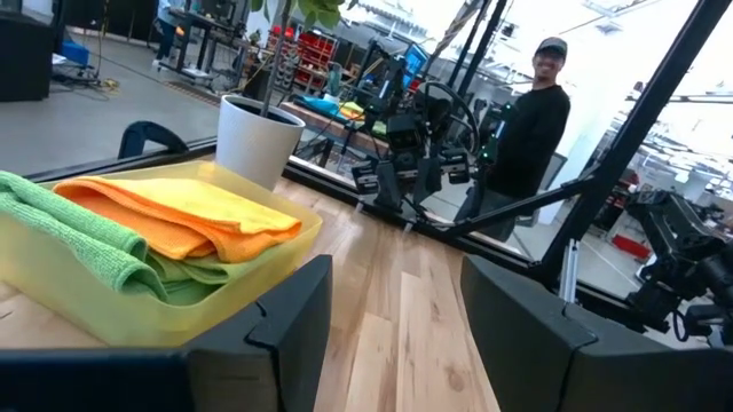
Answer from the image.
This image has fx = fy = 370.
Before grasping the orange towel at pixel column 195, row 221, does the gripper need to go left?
Yes

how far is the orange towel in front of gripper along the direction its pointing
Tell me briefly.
17.1cm or so.

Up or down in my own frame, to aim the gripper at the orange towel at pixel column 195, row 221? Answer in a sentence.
It's down.

